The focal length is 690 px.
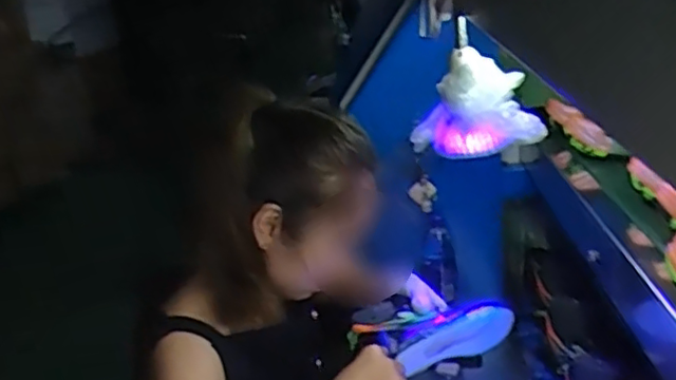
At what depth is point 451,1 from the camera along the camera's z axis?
0.852 metres

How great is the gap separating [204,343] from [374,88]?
26.92 inches

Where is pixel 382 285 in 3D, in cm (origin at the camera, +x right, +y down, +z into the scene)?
(7.7, 16.3, 117.3)

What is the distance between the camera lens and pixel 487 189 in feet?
4.617

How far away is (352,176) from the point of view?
0.836 meters

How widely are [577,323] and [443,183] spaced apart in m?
0.358

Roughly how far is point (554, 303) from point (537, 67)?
1.660 feet

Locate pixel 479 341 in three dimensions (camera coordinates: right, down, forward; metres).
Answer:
(0.205, 0.221, 1.002)

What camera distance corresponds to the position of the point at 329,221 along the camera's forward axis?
0.831 meters

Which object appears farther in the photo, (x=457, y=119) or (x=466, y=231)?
(x=466, y=231)

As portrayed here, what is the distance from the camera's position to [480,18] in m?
0.868

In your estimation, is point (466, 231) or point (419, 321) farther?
point (466, 231)

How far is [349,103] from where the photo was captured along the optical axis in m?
1.358

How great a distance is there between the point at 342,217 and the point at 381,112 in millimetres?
571

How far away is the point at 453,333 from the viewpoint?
0.960 m

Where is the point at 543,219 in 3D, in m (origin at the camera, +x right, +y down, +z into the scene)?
(0.423, 0.060, 1.417)

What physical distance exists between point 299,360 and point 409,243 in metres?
0.282

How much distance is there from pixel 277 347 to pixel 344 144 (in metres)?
0.296

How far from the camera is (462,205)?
4.608 ft

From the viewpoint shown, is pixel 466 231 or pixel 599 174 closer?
pixel 599 174

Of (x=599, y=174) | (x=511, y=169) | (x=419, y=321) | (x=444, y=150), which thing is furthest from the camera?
(x=511, y=169)

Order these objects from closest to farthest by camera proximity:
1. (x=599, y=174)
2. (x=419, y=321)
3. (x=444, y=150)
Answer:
(x=444, y=150) < (x=419, y=321) < (x=599, y=174)

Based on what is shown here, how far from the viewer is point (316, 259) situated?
0.888 m
